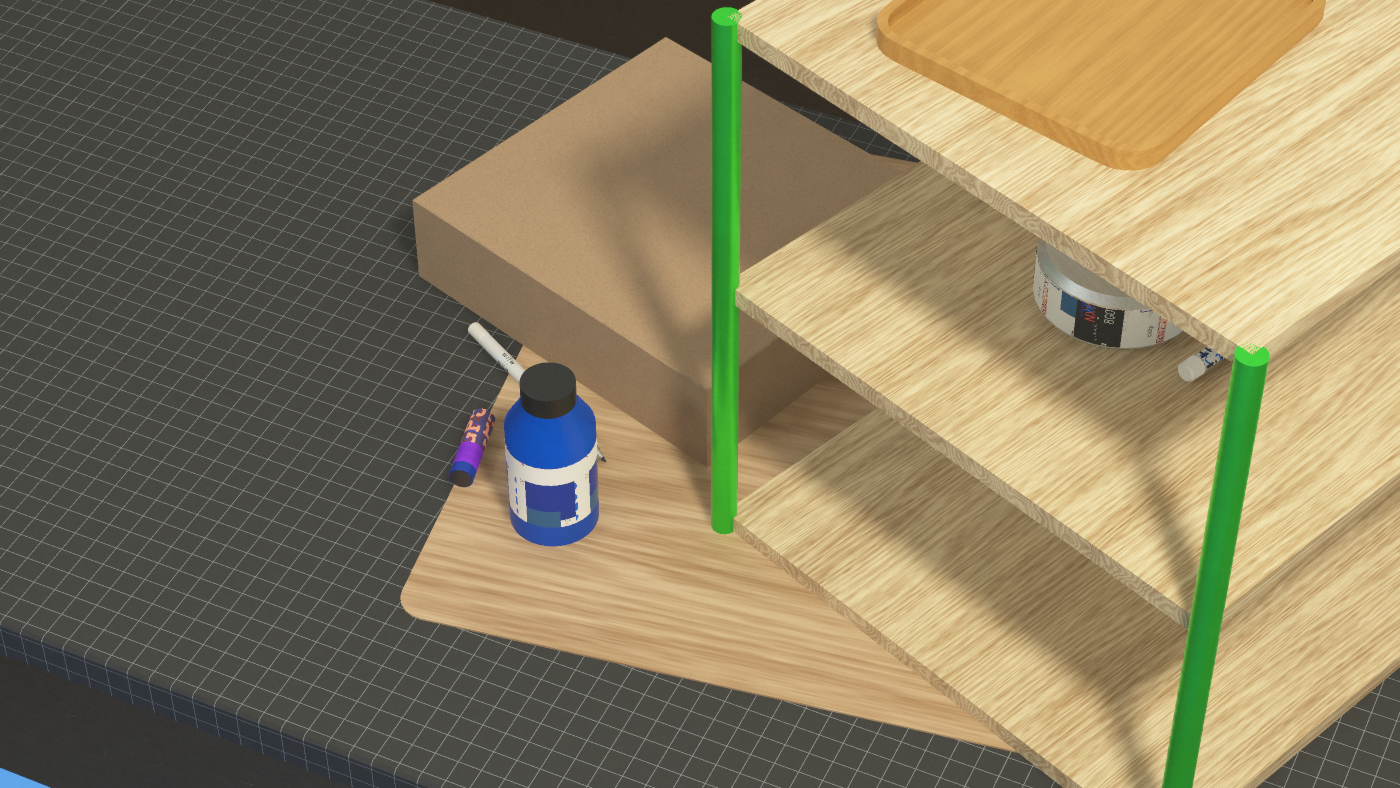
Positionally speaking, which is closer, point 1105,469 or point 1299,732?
point 1105,469

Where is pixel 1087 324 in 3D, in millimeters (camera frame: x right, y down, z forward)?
(192, -34, 1473)

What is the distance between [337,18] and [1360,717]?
83.9 centimetres

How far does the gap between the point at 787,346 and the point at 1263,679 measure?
1.070 ft

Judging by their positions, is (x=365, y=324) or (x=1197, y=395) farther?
(x=365, y=324)

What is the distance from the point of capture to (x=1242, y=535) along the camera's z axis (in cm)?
139.2

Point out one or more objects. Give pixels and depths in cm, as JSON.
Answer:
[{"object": "bottle", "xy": [551, 458], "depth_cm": 158.6}, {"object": "battery", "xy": [472, 448], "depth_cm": 166.8}]

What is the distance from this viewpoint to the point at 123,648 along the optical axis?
1.58 meters

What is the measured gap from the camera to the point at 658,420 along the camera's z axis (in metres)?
1.69

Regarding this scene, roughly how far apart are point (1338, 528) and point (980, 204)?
0.28 m

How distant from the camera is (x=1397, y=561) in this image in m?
1.61

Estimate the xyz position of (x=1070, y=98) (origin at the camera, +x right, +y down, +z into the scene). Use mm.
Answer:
(168, -134, 1354)

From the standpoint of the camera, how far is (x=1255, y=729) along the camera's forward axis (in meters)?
1.52

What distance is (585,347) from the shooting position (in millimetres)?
1700

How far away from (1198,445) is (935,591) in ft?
0.69

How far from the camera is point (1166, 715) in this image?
153.2 centimetres

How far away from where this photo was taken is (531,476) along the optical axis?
1598 millimetres

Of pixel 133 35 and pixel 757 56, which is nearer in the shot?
pixel 133 35
